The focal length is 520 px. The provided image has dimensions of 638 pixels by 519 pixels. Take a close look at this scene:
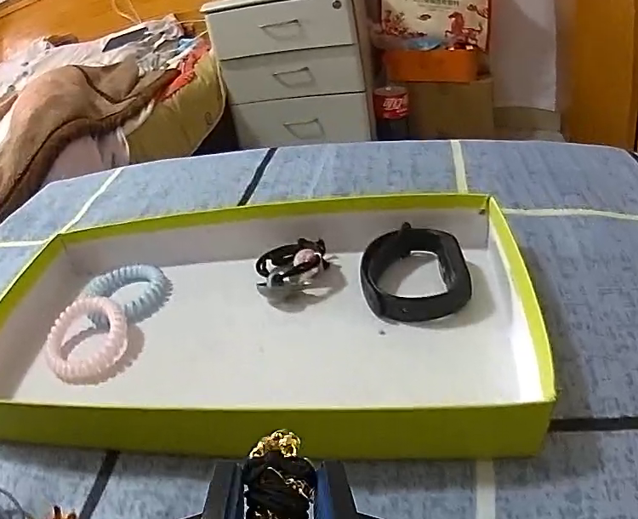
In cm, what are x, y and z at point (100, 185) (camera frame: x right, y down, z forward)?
(-20.3, -7.6, 46.4)

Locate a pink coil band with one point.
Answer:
(91, 342)

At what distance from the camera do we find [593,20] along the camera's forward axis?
106.0 centimetres

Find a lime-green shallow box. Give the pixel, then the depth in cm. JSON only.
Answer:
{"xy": [244, 423], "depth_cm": 17.8}

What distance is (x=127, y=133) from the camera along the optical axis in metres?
1.039

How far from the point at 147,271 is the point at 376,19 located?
57.06 inches

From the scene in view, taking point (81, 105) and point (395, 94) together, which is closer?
point (81, 105)

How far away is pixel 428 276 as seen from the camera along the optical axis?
275mm

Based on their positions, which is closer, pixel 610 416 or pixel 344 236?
pixel 610 416

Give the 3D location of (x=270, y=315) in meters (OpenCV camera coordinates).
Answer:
(-0.024, 0.028, 0.265)

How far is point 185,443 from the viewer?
0.624 ft

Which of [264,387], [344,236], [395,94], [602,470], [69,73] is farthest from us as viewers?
[395,94]

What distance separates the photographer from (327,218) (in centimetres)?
29.9

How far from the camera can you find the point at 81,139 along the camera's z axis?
2.820 feet

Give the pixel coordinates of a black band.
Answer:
(414, 274)

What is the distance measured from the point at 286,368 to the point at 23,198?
0.665m

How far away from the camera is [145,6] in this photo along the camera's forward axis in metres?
1.629

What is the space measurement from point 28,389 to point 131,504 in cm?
10.7

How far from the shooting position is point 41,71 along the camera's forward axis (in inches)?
58.97

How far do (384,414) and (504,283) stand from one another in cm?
11.6
